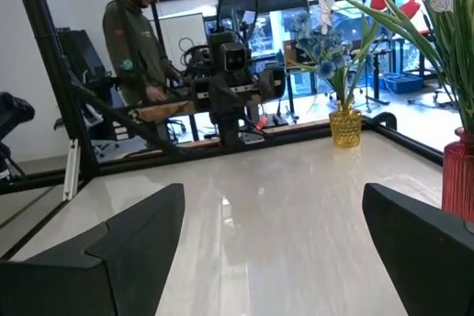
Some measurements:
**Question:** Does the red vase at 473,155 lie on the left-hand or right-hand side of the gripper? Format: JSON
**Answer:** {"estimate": "right"}

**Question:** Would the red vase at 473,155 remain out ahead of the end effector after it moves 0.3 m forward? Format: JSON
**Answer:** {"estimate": false}

